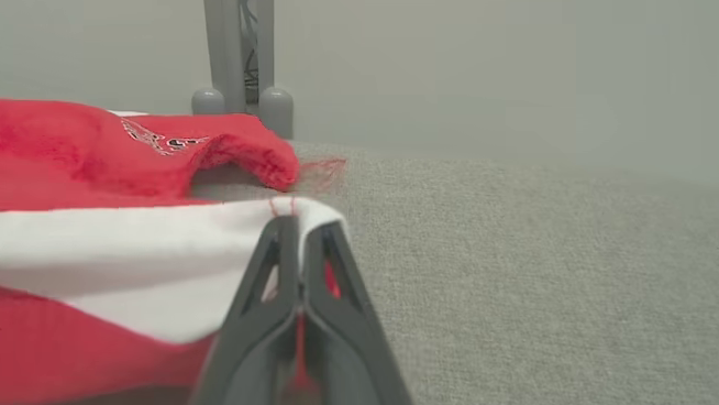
Nearer to camera: the spot at (621,398), or the spot at (416,67)?
Answer: Should be the spot at (621,398).
Is distance camera to the spot at (1,33) smaller than 0.4 m? Answer yes or no.
Answer: no
Next, the distance between the spot at (1,33) and the spot at (416,67). Report lengths in metres.
Answer: About 0.431 m, straight-line.
Estimate the distance between the camera and the spot at (689,23). Report lengths in metres.
Answer: Looks like 0.522 m.
